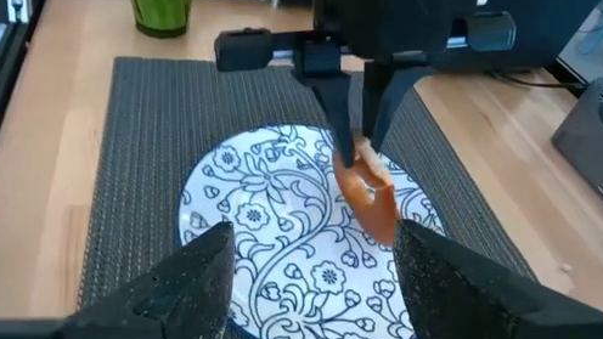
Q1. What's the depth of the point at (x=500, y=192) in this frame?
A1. 41.2 centimeters or so.

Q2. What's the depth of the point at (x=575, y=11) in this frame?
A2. 53.5 centimeters or so.

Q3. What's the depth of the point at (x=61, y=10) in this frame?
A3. 45.8 centimeters or so.

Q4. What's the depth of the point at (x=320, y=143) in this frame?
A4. 37.8 centimeters or so.

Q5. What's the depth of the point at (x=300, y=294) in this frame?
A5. 27.5 centimeters or so.

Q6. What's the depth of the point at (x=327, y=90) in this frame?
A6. 24.7 centimeters or so.

